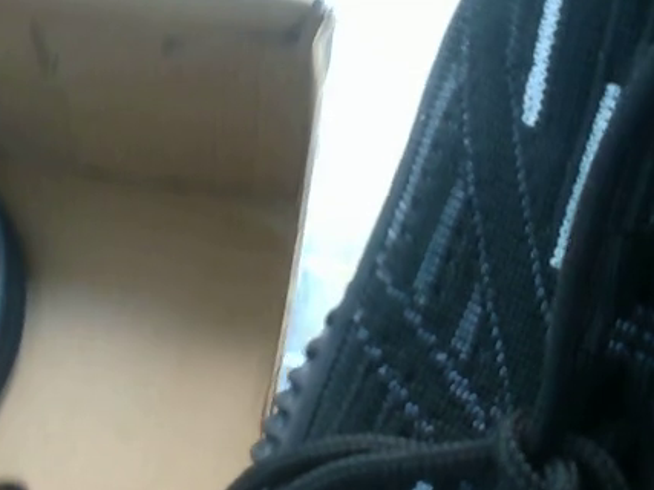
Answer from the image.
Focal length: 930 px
Give me the range from the camera to the spot at (164, 238). Answer in cm.
40.3 cm.
How far apart, point to point, are the spot at (299, 161) and the spot at (85, 395)? Answer in cm.
12.5 cm.
I want to know how far the spot at (219, 19) is from the camera. Answer in cm.
33.1 cm.
Can you tell if the spot at (299, 161) is more than 20 cm away from the camera?
Yes.
What is the true 3D distance from the spot at (164, 238) to the spot at (637, 195)? Answer in cm.
31.7 cm.
Relative to the camera, is the spot at (637, 195) farther off than the spot at (85, 395)?
No.
